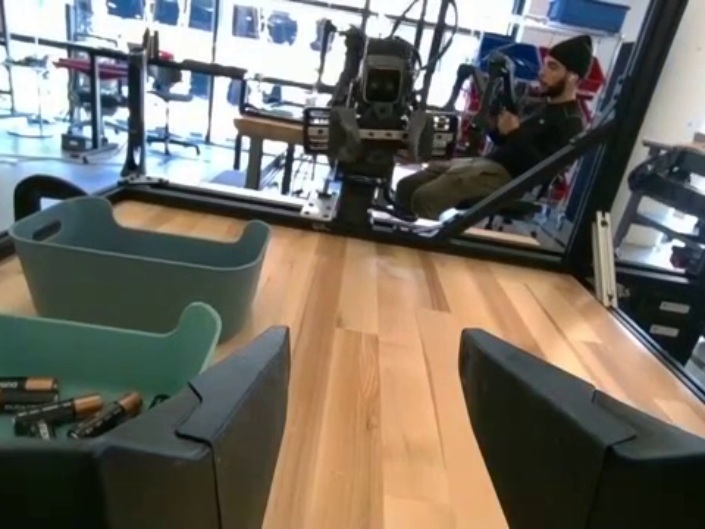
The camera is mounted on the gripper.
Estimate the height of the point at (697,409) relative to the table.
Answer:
0.0 centimeters
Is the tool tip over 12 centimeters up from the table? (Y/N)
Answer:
Y
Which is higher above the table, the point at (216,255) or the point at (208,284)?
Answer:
the point at (208,284)
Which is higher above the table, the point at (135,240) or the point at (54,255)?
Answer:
the point at (54,255)
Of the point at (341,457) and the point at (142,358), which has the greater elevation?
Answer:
the point at (142,358)
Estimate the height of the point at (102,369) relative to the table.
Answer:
2.2 centimeters
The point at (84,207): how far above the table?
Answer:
7.0 centimeters
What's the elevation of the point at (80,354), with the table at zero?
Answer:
3.1 centimeters
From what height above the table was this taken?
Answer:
23.7 centimeters
